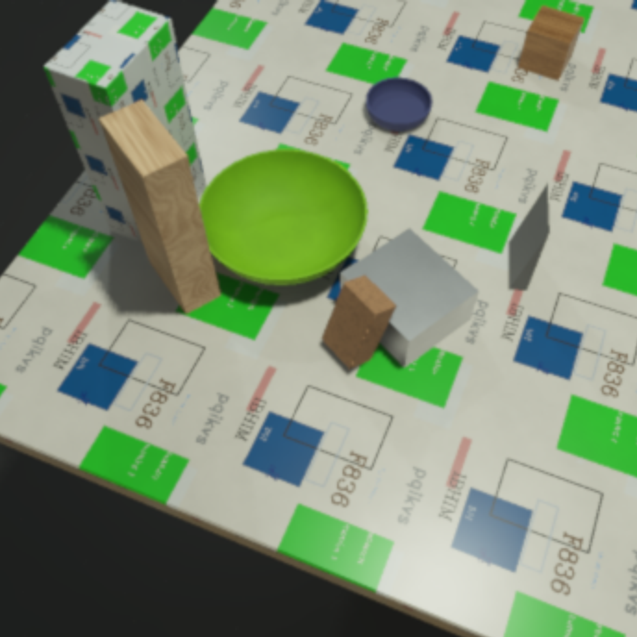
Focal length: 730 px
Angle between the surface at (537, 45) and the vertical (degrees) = 1
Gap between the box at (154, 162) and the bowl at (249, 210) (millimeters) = 7
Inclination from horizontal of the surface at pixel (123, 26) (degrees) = 0
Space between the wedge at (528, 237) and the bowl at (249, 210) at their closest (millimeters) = 153
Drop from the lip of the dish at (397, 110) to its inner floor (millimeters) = 15
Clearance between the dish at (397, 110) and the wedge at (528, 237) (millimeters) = 182
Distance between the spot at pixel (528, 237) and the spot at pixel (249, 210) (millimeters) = 289
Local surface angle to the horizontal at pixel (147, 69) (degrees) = 90
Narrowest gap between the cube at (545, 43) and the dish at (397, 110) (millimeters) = 131
